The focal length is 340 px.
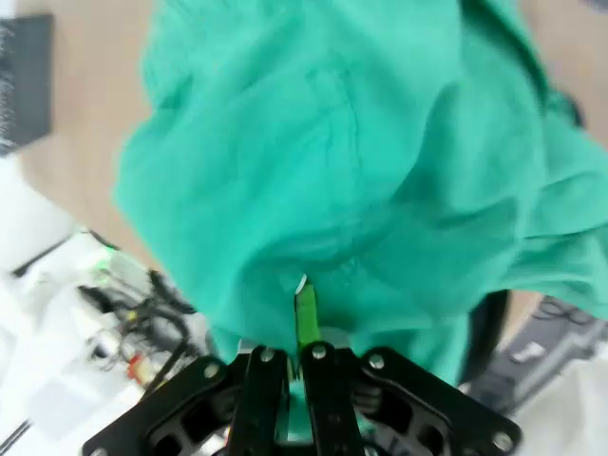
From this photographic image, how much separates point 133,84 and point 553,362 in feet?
6.20

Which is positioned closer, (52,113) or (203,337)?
(52,113)

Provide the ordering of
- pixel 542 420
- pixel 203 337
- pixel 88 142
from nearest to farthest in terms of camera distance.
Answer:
pixel 88 142, pixel 203 337, pixel 542 420

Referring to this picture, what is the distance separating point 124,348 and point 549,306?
67.50 inches

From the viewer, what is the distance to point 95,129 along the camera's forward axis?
0.53m

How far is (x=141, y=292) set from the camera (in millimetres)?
956

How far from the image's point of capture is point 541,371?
1.35 metres

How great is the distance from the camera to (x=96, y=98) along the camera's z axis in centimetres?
49.3

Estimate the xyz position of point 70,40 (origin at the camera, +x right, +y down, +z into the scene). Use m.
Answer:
(-0.426, -0.358, 0.458)

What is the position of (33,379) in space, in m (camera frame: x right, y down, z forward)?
(-1.109, 0.584, 1.028)

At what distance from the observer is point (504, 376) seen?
148.6 cm

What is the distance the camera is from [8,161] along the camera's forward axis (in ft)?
2.91

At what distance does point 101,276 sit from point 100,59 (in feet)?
2.28

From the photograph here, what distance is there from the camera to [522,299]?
0.36 meters

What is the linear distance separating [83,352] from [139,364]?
0.39 metres

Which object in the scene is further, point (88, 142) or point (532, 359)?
point (532, 359)

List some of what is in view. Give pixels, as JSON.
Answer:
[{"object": "green fabric", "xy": [360, 171]}]

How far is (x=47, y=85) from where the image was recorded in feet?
1.73
